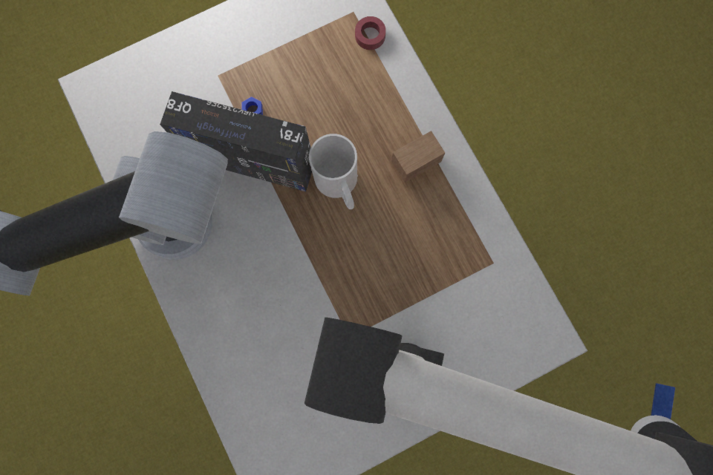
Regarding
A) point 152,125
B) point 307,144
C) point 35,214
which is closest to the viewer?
point 35,214

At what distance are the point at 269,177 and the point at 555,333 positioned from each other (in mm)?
517

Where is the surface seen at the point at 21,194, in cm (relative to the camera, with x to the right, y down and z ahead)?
(-99.0, -12.9, 176.7)

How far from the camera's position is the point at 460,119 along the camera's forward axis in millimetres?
1799

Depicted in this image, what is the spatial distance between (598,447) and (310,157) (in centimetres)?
56.8

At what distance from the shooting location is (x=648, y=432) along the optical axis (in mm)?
603

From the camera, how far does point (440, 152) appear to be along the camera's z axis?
0.946 meters

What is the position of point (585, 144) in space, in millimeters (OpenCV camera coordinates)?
(684, -278, 1782)

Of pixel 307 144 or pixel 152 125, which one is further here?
pixel 152 125

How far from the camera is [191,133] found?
0.833 metres

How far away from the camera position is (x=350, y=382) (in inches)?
16.54

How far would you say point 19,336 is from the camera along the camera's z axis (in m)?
1.691

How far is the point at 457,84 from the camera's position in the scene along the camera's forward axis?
1.819m

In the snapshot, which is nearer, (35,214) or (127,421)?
(35,214)

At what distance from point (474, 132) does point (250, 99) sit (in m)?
0.959

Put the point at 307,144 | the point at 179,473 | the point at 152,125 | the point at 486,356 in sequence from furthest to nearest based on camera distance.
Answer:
the point at 179,473 > the point at 152,125 > the point at 486,356 > the point at 307,144

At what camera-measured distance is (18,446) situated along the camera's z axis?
1.638m

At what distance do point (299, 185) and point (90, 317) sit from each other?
1.050m

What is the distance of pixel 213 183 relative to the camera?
0.646m

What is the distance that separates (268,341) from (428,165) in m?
0.381

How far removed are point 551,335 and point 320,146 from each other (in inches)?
18.39

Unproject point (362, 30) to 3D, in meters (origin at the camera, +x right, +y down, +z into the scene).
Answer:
(0.010, -0.357, 1.031)

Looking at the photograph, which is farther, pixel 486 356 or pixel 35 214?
pixel 486 356
